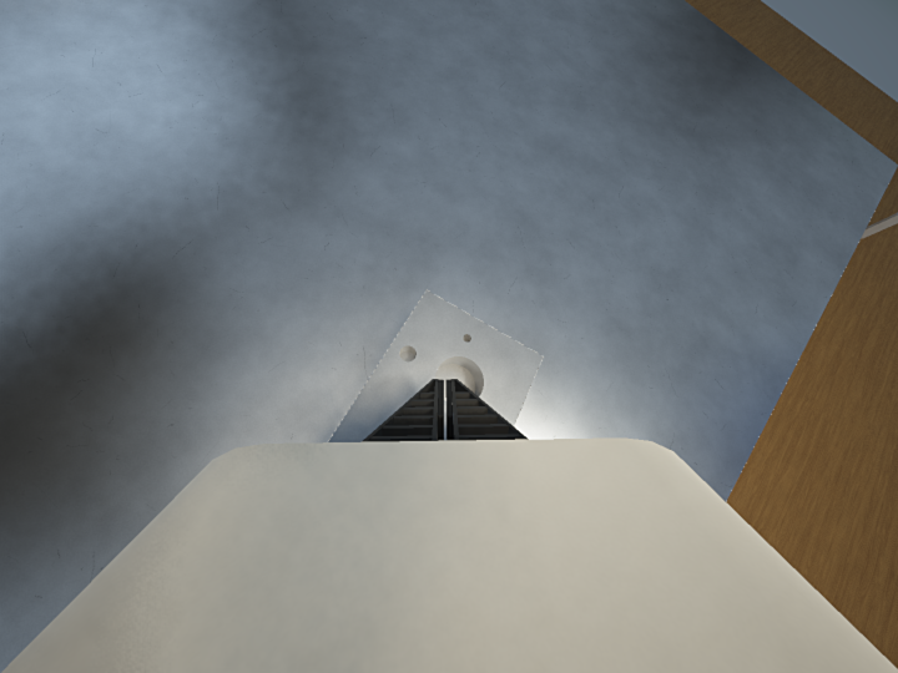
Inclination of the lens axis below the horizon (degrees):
68°
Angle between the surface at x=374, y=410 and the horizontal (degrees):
0°
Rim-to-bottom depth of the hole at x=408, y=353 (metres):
0.011 metres
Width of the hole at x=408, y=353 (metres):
0.010 metres
